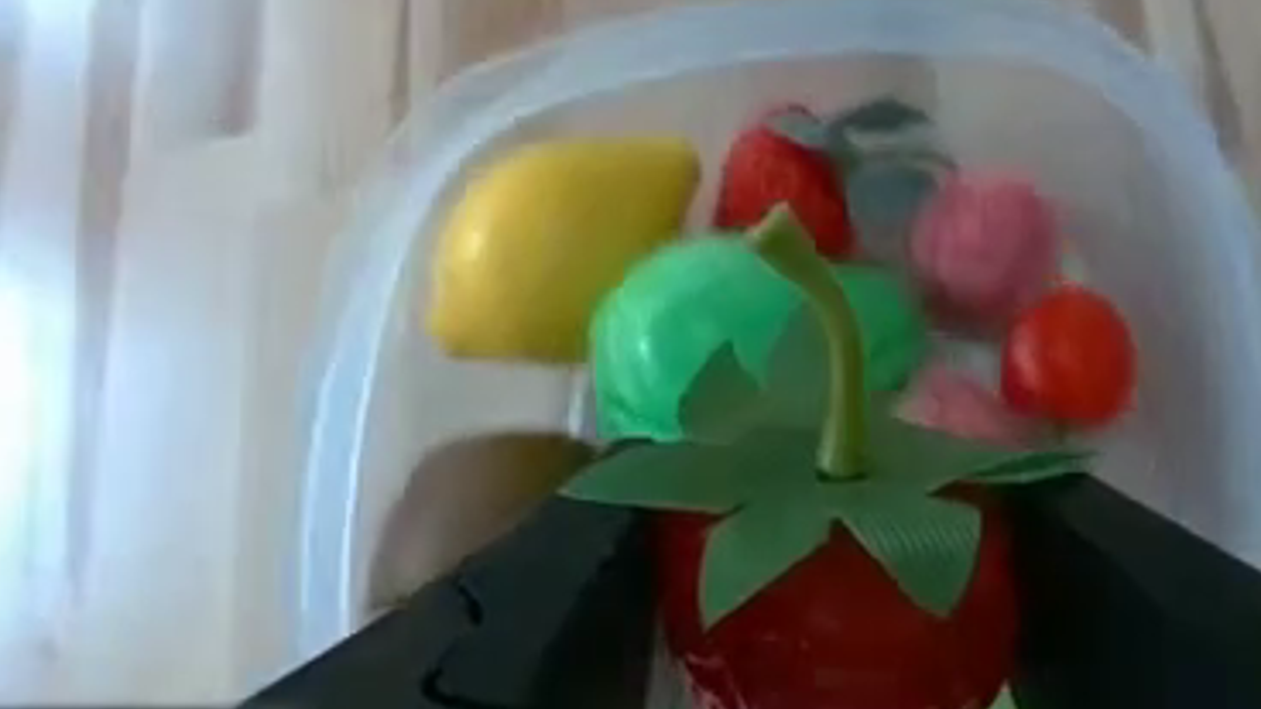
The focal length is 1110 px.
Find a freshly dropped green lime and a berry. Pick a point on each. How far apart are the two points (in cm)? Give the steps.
Freshly dropped green lime: pixel (700, 299), depth ≈ 18.6 cm
Berry: pixel (1070, 351), depth ≈ 19.2 cm
Difference across the image ≈ 6.4 cm
Depth difference = 19.2 - 18.6 = 0.6 cm
Straight-line distance = √(difference across the image² + depth difference²) = √(6.4² + 0.6²) = 6.4 cm
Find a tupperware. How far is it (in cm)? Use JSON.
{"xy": [1050, 101], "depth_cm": 23.4}
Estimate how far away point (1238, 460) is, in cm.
20.4
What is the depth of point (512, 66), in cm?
27.7
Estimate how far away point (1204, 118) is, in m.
0.224
